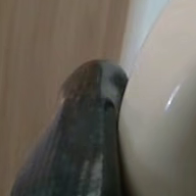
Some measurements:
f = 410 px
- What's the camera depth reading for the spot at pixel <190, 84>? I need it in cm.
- 5.7 cm.
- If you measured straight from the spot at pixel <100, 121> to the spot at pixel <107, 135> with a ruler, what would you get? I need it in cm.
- 0.3 cm.
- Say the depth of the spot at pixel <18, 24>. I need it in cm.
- 107.8 cm.
